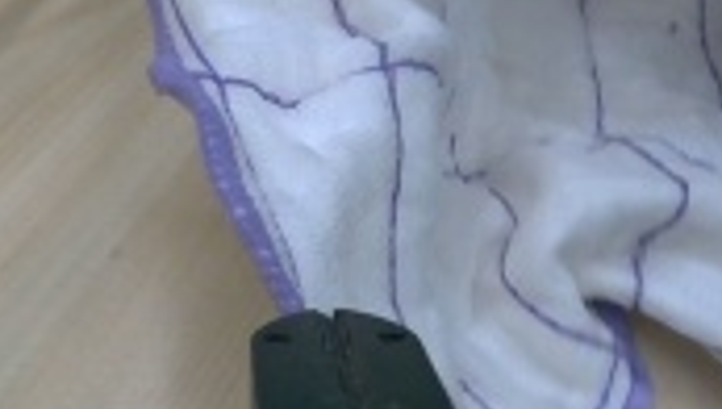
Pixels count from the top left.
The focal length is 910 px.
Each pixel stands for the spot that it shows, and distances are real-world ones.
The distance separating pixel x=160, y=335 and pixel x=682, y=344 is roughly 12 cm.
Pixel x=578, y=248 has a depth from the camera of 21 cm.
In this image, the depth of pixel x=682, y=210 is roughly 22 cm.
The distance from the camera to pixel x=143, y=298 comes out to 21 cm.
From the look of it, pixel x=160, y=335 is 20 cm from the camera.
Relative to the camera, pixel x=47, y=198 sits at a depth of 23 cm.
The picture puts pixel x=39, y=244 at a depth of 22 cm.
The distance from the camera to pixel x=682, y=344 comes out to 22 cm.
